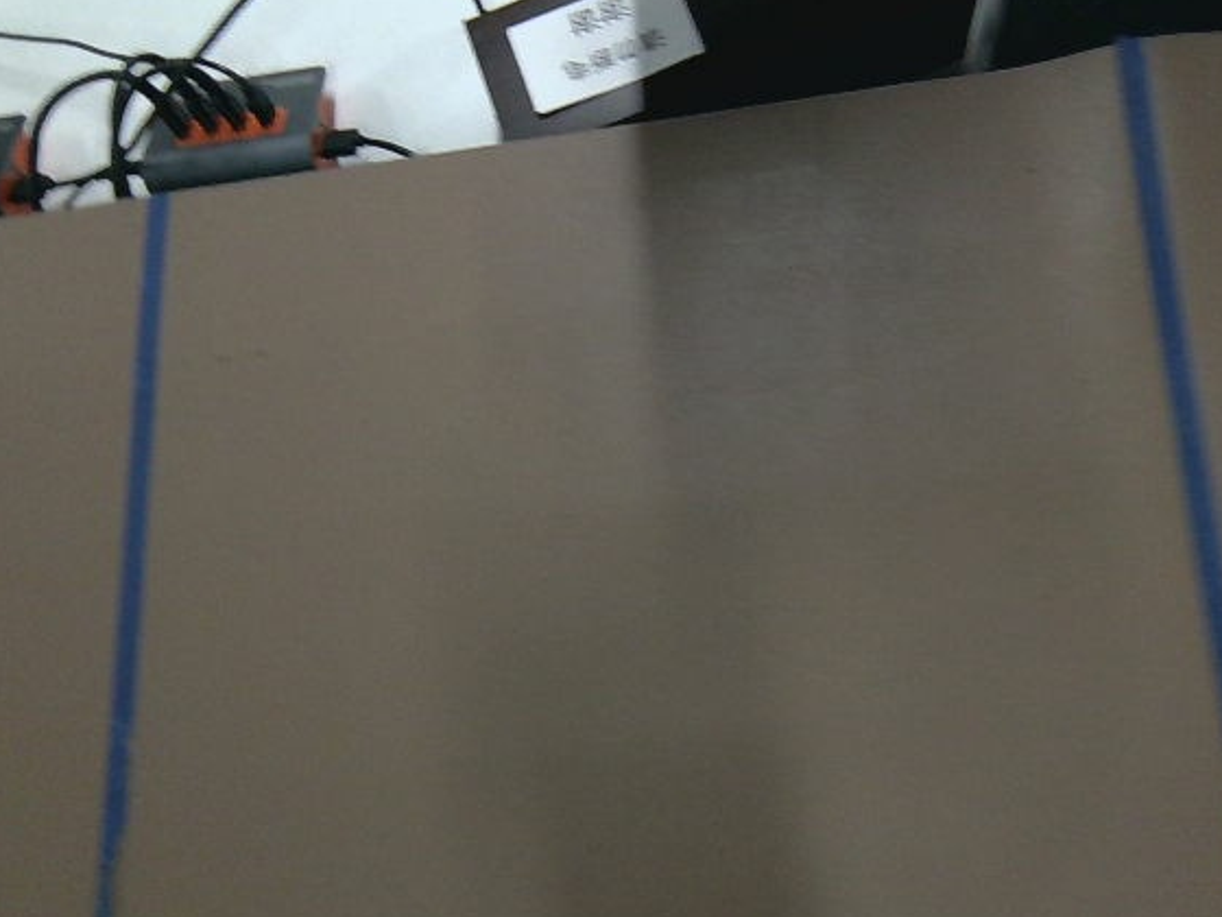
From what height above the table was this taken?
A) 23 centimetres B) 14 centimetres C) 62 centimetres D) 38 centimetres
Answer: D) 38 centimetres
